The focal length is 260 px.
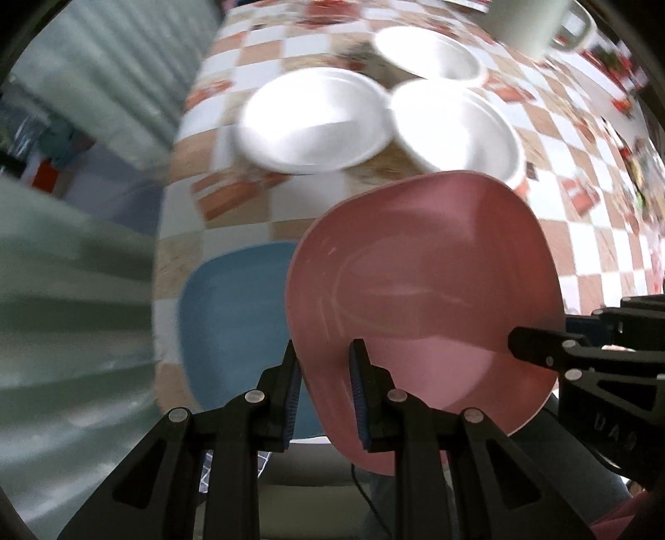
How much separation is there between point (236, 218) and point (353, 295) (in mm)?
143

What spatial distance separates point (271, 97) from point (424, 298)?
0.738 feet

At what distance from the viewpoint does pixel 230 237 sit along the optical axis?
0.22 m

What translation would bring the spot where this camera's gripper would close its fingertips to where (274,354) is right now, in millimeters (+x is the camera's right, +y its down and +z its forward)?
(-40, 22, 64)

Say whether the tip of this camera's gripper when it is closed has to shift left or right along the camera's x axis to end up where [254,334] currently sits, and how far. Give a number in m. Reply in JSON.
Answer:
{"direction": "left", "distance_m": 0.057}

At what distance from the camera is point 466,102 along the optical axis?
0.609ft

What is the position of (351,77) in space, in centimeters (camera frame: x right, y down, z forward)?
(2.4, -19.4, 18.6)

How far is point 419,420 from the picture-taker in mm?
67

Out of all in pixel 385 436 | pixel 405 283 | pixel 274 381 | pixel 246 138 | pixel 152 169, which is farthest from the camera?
pixel 152 169

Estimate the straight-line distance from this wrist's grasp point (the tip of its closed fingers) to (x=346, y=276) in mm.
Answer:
40

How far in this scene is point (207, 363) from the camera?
191 mm

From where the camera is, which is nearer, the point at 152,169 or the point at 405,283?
the point at 405,283

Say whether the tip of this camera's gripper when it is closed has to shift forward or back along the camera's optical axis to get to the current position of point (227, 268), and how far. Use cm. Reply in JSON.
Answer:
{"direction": "forward", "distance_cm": 6.6}

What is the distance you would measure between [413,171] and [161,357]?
30.1 cm

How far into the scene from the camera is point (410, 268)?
13.4 cm

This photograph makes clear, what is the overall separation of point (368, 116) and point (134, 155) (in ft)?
2.20

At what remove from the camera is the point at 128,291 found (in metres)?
0.51

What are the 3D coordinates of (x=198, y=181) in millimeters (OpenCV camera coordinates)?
(-131, -104, 227)

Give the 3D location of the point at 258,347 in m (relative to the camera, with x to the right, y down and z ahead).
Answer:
(-0.054, 0.052, 0.195)

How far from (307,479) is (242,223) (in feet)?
2.74

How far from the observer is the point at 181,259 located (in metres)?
0.22

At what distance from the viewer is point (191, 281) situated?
0.19 m

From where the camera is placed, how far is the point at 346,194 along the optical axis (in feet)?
0.70

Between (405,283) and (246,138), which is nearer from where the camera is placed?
(405,283)

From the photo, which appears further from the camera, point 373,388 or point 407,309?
point 407,309

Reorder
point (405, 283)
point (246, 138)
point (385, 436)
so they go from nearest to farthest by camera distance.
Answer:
point (385, 436) → point (405, 283) → point (246, 138)

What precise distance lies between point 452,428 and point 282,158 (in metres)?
0.23
